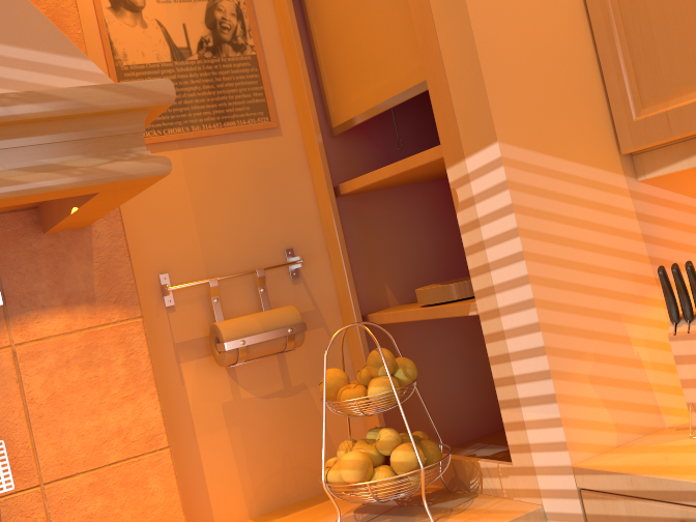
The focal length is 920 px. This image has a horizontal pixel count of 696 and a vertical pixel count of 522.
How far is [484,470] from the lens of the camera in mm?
1771

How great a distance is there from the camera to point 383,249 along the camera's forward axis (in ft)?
7.33

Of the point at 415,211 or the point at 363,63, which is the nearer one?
the point at 363,63

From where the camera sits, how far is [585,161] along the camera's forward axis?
164 cm

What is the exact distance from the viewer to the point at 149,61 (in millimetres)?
2006

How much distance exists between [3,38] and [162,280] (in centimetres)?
77

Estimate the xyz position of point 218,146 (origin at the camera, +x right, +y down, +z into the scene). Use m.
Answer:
(-0.29, -0.26, 2.06)

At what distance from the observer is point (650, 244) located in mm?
1688

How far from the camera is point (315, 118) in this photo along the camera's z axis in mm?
2112

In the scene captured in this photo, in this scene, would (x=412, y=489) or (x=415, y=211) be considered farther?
(x=415, y=211)

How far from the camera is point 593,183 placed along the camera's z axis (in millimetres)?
1640

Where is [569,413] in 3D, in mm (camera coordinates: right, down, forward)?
(374, 258, 1554)

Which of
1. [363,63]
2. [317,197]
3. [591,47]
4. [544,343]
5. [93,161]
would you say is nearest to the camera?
[93,161]

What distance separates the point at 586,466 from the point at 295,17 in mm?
1255

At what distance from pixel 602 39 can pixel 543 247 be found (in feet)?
1.34

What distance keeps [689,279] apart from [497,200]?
351 millimetres

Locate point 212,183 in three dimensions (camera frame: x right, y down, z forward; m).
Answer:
(-0.30, -0.17, 2.05)

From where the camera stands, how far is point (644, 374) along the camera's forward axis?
1.65 m

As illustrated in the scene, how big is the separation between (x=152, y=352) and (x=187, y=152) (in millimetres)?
443

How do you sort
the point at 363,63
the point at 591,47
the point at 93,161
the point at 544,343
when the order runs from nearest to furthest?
1. the point at 93,161
2. the point at 544,343
3. the point at 591,47
4. the point at 363,63

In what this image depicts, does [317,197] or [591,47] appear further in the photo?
[317,197]

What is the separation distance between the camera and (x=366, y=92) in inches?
79.1

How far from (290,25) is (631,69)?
32.7 inches
